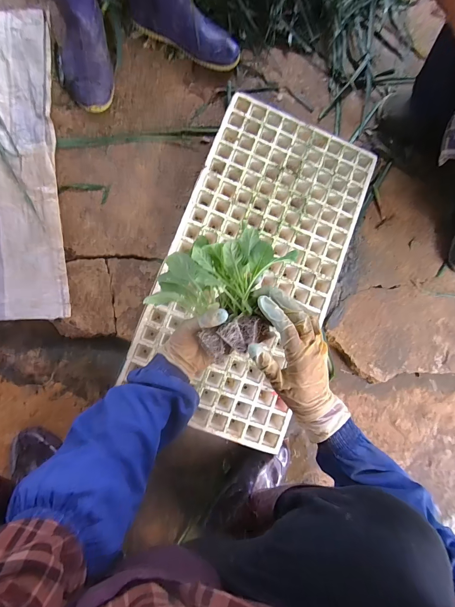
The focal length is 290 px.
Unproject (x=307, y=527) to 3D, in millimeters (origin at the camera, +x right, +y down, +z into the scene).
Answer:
(77, 216, 283)

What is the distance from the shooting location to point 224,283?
0.393 metres

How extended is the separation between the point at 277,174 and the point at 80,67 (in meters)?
0.437

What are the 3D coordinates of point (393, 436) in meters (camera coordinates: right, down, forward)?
(0.383, 0.306, 0.676)

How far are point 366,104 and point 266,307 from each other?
64.8 centimetres

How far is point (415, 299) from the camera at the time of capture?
2.217 ft

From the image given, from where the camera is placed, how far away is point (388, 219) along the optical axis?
680 mm

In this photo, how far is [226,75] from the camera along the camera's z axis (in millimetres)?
658

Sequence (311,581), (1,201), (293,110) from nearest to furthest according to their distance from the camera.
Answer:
(311,581) < (1,201) < (293,110)

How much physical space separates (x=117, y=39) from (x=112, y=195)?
0.353 meters

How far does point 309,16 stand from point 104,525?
101.8cm

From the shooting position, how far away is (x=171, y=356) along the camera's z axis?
1.328 ft

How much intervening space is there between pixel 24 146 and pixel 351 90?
729 millimetres

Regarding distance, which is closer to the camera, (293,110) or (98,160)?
(98,160)

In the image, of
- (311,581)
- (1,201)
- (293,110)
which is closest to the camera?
(311,581)

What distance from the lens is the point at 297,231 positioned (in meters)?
0.605

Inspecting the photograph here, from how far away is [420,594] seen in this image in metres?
0.233

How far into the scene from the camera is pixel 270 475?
23.09 inches

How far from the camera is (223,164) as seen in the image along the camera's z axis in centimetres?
60.0

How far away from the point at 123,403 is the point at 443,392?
0.737 m

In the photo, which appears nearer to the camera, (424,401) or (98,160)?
(98,160)

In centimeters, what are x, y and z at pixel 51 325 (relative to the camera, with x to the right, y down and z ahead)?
(-34.7, 4.3, 58.0)
